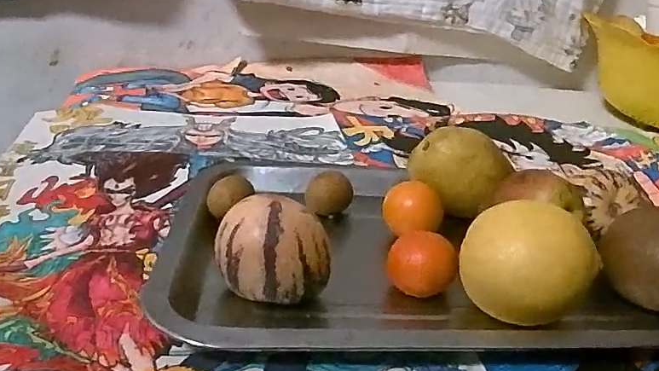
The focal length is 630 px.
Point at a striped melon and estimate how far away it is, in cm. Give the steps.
Position in the image: (274, 252)
Opposite edges: (214, 249), (330, 249)
Apparent size = 330 - 214 = 116 px
Physical size: about 5.1 cm
Depth = focal length * physical size / apparent size = 630 * 5.1 / 116 = 27.7 cm
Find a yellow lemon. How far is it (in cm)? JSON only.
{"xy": [529, 260], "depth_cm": 25.0}
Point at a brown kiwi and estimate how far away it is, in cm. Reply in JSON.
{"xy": [657, 258], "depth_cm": 27.0}
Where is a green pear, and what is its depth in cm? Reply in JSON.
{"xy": [459, 171], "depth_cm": 35.0}
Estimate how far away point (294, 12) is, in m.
0.622
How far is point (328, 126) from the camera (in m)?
0.515
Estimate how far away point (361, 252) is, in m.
0.337
